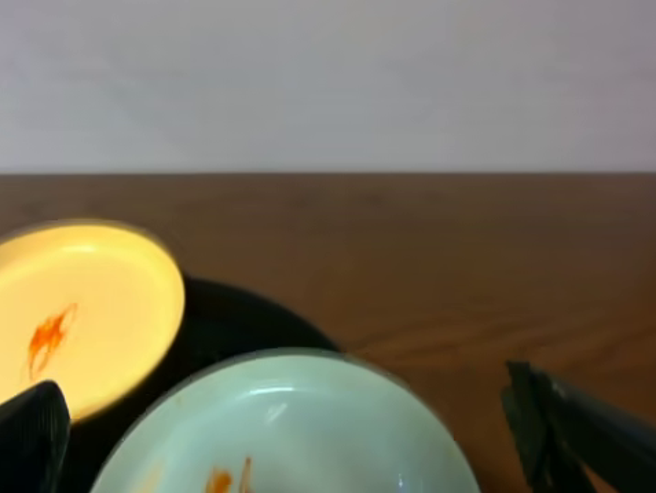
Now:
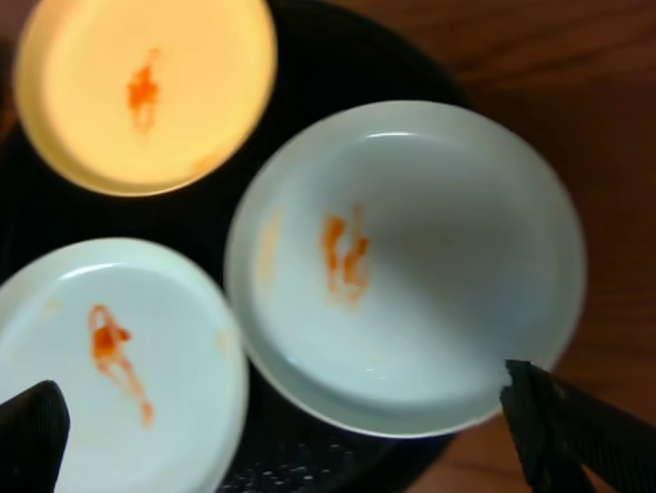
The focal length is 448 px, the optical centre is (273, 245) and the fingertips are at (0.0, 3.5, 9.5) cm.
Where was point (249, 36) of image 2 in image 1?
[164, 295]
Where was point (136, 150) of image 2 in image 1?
[19, 386]
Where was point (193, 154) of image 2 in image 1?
[81, 395]
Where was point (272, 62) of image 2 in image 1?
[179, 320]
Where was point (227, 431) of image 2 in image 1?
out of view
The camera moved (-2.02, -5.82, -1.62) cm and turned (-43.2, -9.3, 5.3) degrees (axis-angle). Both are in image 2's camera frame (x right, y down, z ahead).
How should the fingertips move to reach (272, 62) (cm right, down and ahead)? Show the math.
In image 1: (179, 320)
Lens distortion: small
Without the rotation = (179, 320) rotated by (43.2, 9.3, -5.3) degrees = (237, -45)
Parallax in y = -45 - 62 = -107 px
Pixels from centre = -45 - 245 = -290 px
Depth = (focal length · move down - pixels from centre · move ahead) / parallax = (448 · (-5.82) - (-290) · (-1.62)) / (-107) = (-2607.36 - 469.8) / (-107) = -3077.16 / (-107) = 28.8 cm
Right of the camera = (x - centre x) · depth / focal length = (272 - 273) · 28.8 / 448 = -0.1 cm
Down from the camera = (y - centre y) · depth / focal length = (62 - 245) · 28.8 / 448 = -11.8 cm
Offset = (right, down, depth) - fingertips = (-0.1, -11.8, 28.8) - (0.0, 3.5, 9.5) = (-0.1, -15.3, 19.3) cm
Is that point where the fingertips would close? no
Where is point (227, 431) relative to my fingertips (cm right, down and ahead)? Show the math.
In image 1: out of view, so can't triangulate
Depth by eye ≈ 24.6 cm
Right of the camera = (x - centre x) · depth / focal length = (227 - 273) · 24.6 / 448 = -2.5 cm
Down from the camera = (y - centre y) · depth / focal length = (431 - 245) · 24.6 / 448 = 10.2 cm
Offset = (right, down, depth) - fingertips = (-2.5, 10.2, 24.6) - (0.0, 3.5, 9.5) = (-2.5, 6.7, 15.1) cm
Is that point where the fingertips would close? no
